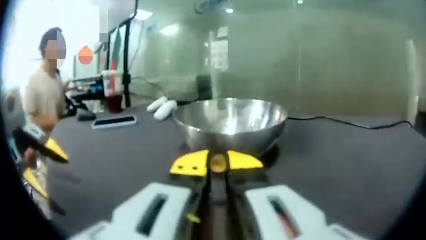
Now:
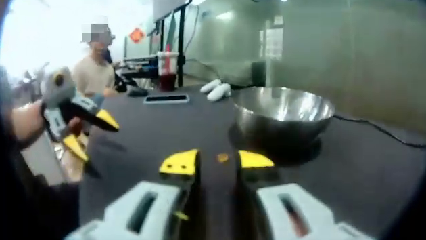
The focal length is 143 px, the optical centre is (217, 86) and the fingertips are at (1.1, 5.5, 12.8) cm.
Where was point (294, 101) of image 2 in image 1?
[242, 110]
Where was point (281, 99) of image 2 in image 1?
[228, 110]
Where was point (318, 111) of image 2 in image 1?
[270, 117]
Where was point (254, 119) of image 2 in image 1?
[201, 136]
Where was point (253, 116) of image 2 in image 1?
[200, 132]
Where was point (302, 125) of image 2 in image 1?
[254, 134]
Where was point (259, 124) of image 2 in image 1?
[207, 140]
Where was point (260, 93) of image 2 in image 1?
[205, 107]
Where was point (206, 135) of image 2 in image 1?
[157, 156]
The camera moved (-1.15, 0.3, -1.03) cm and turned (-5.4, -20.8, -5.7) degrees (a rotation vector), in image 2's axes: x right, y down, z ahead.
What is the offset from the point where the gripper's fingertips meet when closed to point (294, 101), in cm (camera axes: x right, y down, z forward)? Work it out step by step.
In image 1: (242, 110)
Lens distortion: too large to triangulate
Depth by eye ≈ 29.4 cm
Right of the camera ≈ 17.7 cm
Down from the camera ≈ 3.5 cm
Offset = (right, down, depth) - fingertips = (17.7, 3.5, 29.4) - (1.1, 5.5, 12.8) = (16.6, -2.0, 16.6) cm
Between the fingers? no
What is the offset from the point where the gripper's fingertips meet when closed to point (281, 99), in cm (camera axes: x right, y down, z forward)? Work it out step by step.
In image 1: (228, 110)
Lens distortion: small
With the camera's turn undone = (228, 110) rotated by (5.4, 20.8, 5.7) degrees = (282, 102)
Parallax in y = 102 - 99 = 3 px, too small to triangulate
Depth by eye ≈ 31.1 cm
Right of the camera ≈ 15.0 cm
Down from the camera ≈ 3.1 cm
Offset = (right, down, depth) - fingertips = (15.0, 3.1, 31.1) - (1.1, 5.5, 12.8) = (13.9, -2.4, 18.3) cm
Between the fingers? no
